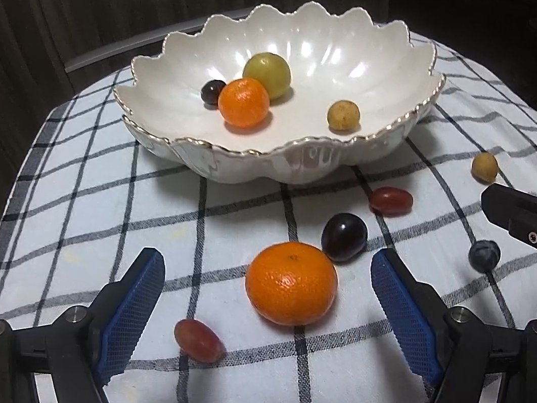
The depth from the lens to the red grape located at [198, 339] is 14 cm.
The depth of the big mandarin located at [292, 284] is 13 cm.
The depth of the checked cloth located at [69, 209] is 23 cm.
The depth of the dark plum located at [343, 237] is 17 cm.
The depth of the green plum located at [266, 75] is 27 cm.
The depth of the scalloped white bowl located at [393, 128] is 16 cm.
